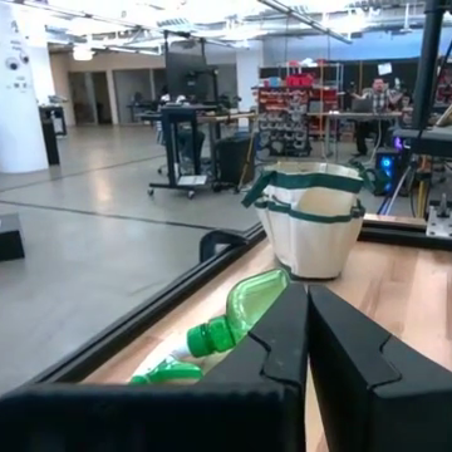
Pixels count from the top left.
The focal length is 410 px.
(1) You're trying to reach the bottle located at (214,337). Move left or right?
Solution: Left
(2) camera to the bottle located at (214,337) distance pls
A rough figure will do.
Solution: About 39 cm
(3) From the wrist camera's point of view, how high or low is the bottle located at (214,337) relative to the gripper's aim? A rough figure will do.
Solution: 18 cm down
